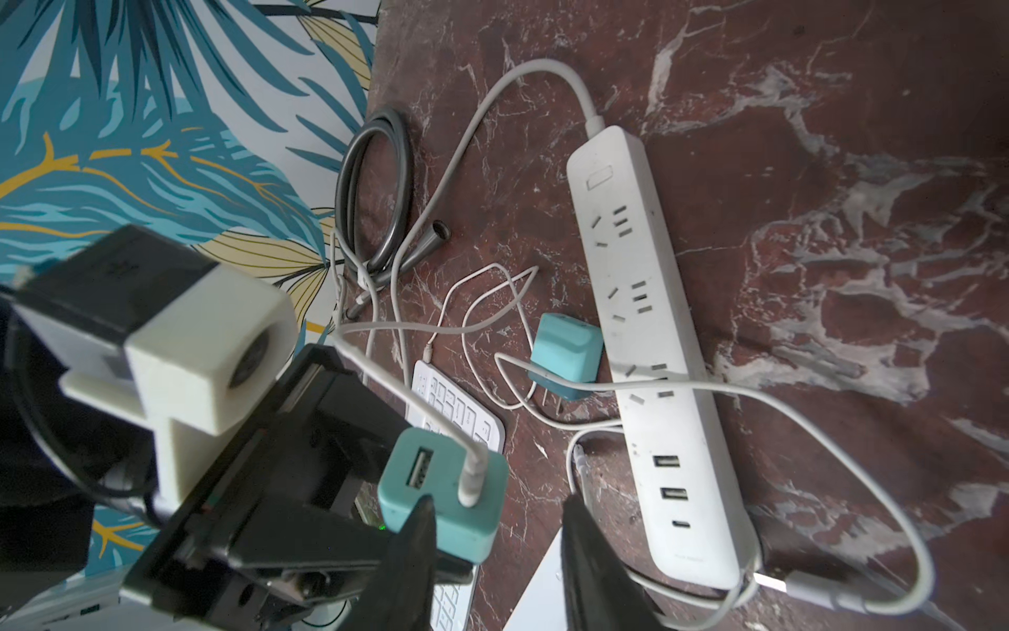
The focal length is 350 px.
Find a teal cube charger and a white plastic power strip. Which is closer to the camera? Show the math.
Teal cube charger: pixel (422, 471), depth ≈ 11.8 cm
White plastic power strip: pixel (699, 529), depth ≈ 16.4 cm
Compare the depths: 11.8 < 16.4
Closer: teal cube charger
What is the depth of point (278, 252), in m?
0.60
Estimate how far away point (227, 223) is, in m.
0.54
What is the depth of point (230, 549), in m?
0.12
